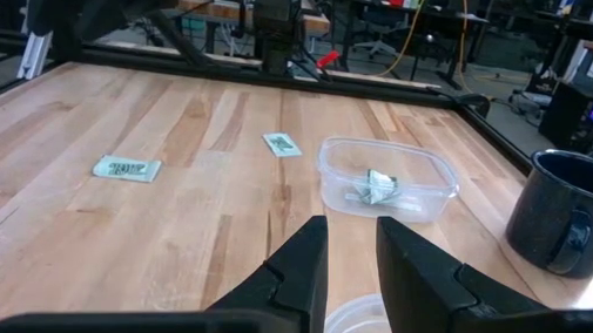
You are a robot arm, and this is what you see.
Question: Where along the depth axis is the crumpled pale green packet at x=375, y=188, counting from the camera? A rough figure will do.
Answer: 14 inches

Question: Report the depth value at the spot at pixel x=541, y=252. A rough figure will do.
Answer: 13 inches

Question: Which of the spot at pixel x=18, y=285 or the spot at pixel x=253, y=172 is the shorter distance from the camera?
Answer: The spot at pixel x=18, y=285

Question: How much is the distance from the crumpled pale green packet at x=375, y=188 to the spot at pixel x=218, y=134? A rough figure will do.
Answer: 10 inches

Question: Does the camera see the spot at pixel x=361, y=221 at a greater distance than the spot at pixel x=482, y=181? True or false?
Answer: False

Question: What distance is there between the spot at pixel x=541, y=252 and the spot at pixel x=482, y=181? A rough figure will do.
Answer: 6 inches

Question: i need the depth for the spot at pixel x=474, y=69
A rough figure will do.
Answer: 177 inches

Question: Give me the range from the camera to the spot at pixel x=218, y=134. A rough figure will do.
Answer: 20 inches

